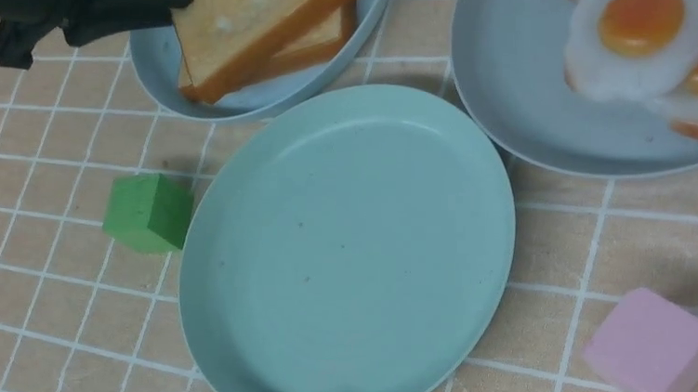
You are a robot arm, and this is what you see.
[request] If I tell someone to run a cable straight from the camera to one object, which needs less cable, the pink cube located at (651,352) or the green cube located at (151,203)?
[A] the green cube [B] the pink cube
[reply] [B]
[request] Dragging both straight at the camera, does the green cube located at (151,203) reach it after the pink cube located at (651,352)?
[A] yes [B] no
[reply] [A]
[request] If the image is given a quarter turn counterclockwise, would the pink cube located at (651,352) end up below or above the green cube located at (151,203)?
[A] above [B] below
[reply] [A]
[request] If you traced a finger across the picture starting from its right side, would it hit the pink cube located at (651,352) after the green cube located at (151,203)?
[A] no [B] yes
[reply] [A]
